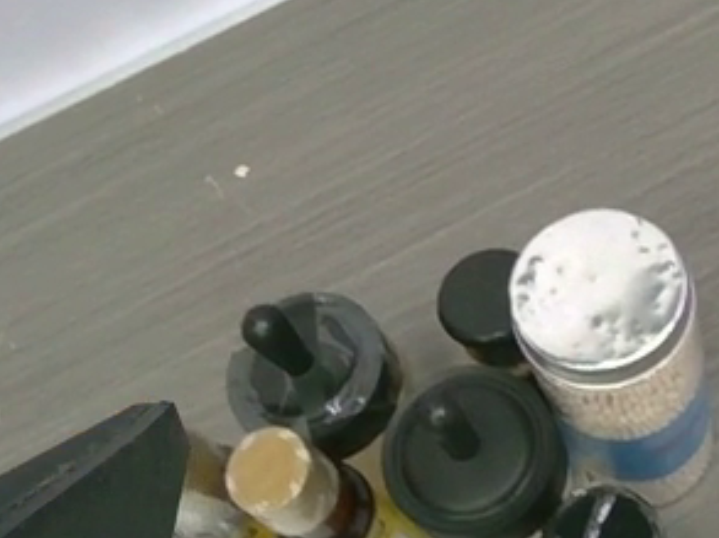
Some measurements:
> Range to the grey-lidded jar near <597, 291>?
About 33.3 centimeters.
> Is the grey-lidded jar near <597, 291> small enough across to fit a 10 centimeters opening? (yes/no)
yes
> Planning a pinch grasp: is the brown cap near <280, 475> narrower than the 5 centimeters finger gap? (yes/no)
yes
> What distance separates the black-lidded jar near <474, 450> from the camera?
The depth is 35.6 centimeters.
